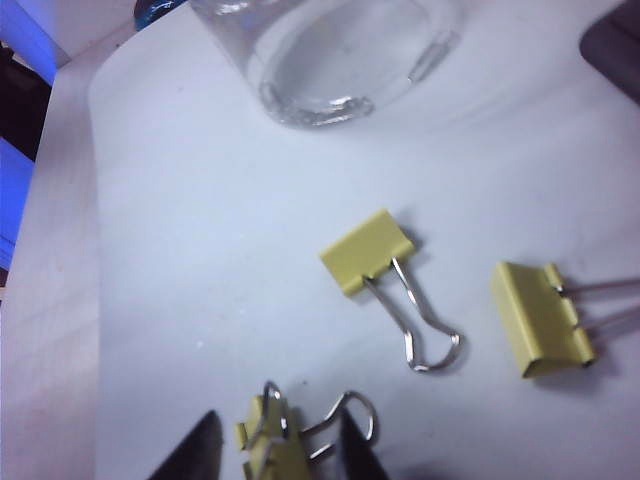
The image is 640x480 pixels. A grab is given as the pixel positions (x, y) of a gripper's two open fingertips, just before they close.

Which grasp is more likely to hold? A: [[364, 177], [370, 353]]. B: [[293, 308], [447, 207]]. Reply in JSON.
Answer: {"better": "B", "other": "slips"}

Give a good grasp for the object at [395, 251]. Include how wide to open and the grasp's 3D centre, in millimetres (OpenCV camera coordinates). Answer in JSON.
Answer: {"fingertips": [[300, 308], [437, 203]], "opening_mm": 54, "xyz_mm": [13, 5, 141]}

